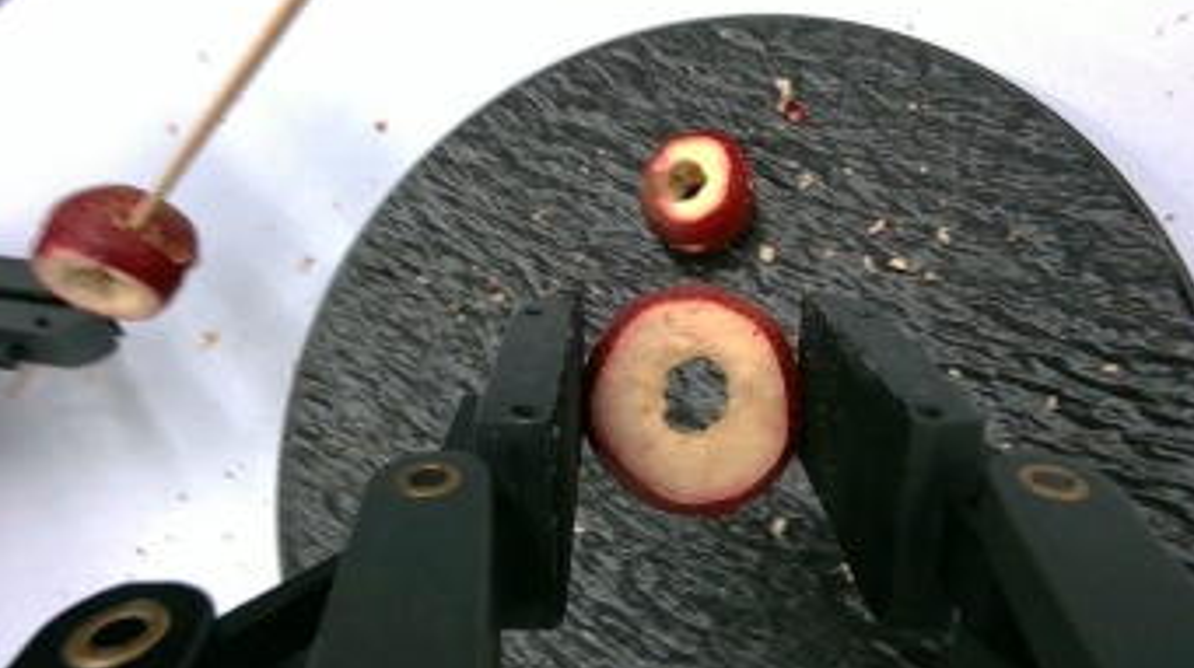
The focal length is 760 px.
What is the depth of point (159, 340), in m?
0.257
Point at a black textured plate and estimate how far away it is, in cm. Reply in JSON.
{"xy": [1041, 295], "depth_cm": 15.9}
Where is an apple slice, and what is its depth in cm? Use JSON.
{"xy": [695, 470], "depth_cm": 9.8}
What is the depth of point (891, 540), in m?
0.074
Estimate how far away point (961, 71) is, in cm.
17.9
